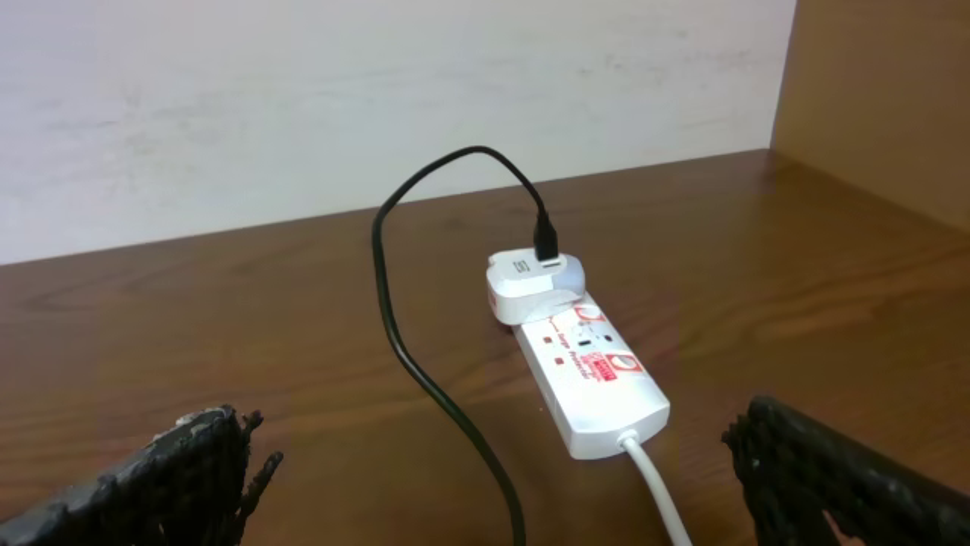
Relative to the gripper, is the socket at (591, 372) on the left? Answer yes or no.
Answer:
No.
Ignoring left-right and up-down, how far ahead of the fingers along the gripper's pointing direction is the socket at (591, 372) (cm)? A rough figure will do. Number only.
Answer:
18
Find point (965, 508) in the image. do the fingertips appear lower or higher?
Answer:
Higher.
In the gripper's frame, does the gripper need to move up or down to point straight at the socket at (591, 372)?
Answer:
down
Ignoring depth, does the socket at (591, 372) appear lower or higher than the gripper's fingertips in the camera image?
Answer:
Higher.
